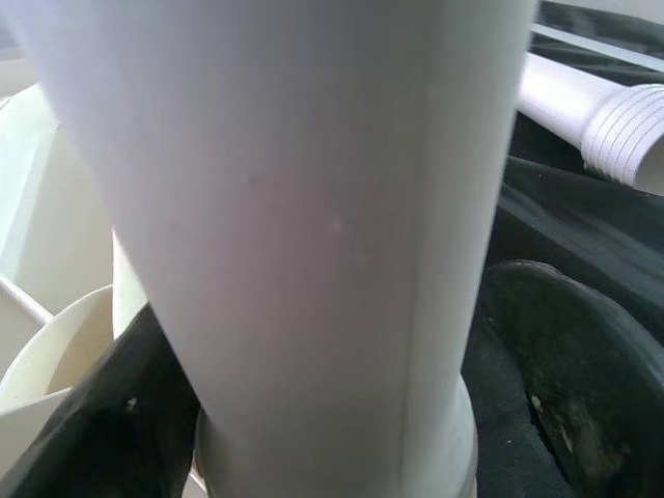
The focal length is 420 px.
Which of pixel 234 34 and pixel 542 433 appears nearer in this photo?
pixel 234 34

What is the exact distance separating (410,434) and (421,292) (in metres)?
0.02

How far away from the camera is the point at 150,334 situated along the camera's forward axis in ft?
0.21

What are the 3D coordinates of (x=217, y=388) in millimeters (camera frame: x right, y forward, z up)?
(-16, 60, -21)

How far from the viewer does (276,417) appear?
5.8 cm

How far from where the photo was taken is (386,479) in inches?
2.49

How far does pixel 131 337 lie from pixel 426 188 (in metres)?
0.05

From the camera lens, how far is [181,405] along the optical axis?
0.214 feet

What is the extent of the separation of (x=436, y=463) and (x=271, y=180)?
2.14 inches

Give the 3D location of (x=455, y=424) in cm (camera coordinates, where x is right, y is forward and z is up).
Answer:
(2.2, 7.4, -3.2)

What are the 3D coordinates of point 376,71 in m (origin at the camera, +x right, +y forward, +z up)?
(0.005, 0.043, 0.018)

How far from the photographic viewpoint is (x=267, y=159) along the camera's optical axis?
0.05 meters

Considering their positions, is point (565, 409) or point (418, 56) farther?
point (565, 409)

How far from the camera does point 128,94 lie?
0.04 m

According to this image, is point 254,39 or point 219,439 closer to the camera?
point 254,39

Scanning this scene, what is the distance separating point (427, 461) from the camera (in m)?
0.07

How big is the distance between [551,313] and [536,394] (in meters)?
0.01

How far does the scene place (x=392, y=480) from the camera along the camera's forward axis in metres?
0.06

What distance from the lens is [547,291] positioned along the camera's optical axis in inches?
2.97
